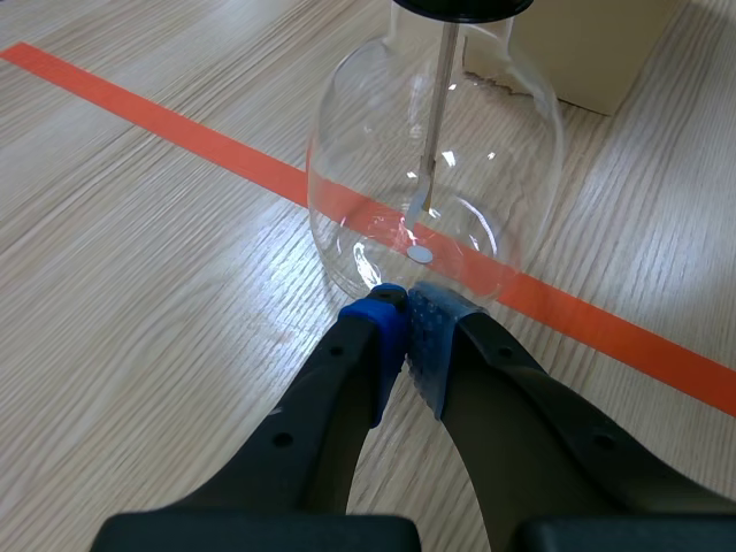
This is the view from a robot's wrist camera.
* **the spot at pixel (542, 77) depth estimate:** 26.8 centimetres
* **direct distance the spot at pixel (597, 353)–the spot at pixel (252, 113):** 22.2 centimetres
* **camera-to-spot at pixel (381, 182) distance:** 23.2 centimetres
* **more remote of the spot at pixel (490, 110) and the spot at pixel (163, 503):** the spot at pixel (490, 110)
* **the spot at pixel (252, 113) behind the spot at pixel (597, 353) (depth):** 7.8 centimetres
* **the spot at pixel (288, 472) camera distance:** 6.2 centimetres
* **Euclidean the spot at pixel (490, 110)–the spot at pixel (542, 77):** 3.8 centimetres
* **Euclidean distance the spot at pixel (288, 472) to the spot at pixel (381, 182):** 18.8 centimetres
